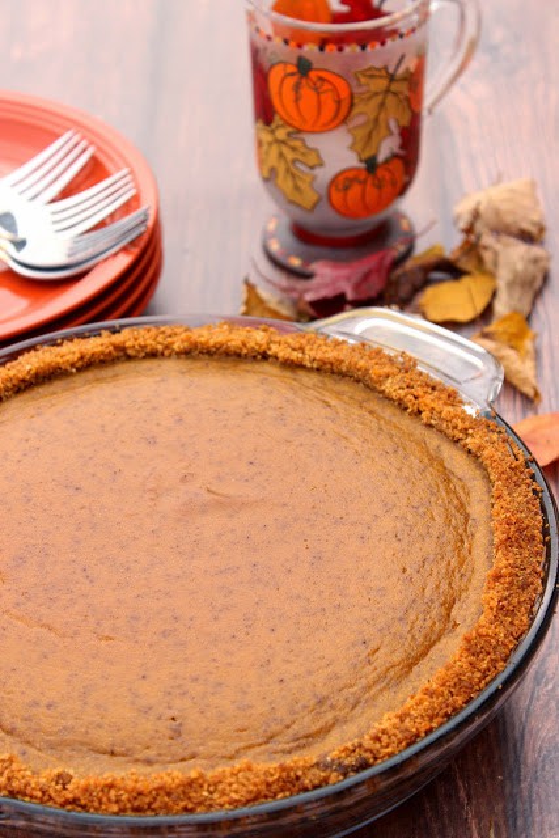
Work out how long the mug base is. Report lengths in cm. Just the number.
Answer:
8.2
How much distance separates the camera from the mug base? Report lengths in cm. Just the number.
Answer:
97.3
